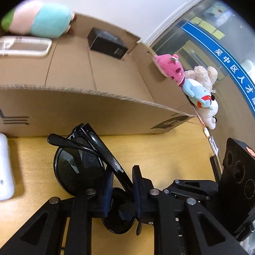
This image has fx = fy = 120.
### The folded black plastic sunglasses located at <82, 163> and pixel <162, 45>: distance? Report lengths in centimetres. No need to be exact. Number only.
111

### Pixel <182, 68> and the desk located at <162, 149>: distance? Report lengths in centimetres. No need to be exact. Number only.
38

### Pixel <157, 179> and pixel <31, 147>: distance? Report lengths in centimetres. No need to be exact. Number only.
19

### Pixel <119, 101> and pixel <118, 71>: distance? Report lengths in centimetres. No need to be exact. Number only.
22

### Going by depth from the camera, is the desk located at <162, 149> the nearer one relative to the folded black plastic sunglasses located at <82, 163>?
No.

